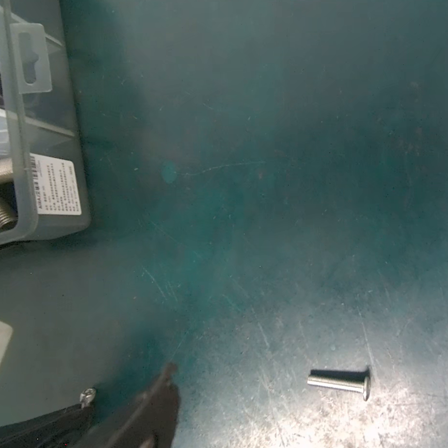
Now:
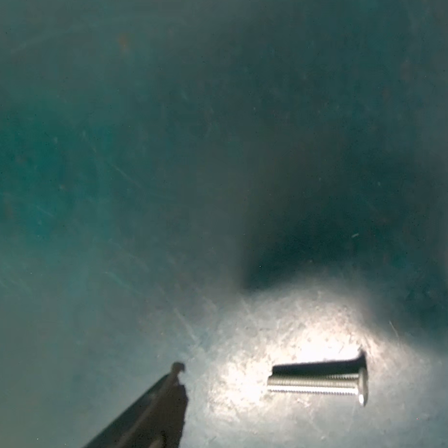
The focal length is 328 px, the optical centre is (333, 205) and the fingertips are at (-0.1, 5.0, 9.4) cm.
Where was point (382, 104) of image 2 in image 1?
[391, 219]
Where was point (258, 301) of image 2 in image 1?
[309, 324]
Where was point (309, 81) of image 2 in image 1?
[352, 202]
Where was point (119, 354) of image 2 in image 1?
[219, 348]
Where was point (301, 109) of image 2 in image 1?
[347, 217]
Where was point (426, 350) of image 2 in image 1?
[408, 371]
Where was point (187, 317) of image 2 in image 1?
[265, 330]
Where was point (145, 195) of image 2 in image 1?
[255, 253]
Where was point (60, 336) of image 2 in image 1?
[187, 331]
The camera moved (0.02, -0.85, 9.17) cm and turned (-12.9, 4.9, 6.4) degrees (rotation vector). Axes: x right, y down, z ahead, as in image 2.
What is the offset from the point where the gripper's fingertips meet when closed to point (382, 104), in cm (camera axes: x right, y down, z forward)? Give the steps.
Same point in image 1: (391, 219)
Lens distortion: small, but non-square pixels can throw off triangulation
Depth ≈ 11.0 cm
Right of the camera ≈ 1.6 cm
Down from the camera ≈ -3.2 cm
Offset = (right, down, depth) - fingertips = (1.6, -3.2, 11.0) - (-0.1, 5.0, 9.4) = (1.7, -8.2, 1.6) cm
Between the fingers? no
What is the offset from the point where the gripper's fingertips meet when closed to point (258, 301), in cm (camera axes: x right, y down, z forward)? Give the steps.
Same point in image 1: (309, 324)
Lens distortion: small, but non-square pixels can throw off triangulation
Depth ≈ 12.3 cm
Right of the camera ≈ -2.8 cm
Down from the camera ≈ 3.4 cm
Offset = (right, down, depth) - fingertips = (-2.8, 3.4, 12.3) - (-0.1, 5.0, 9.4) = (-2.7, -1.6, 2.9) cm
Between the fingers? no
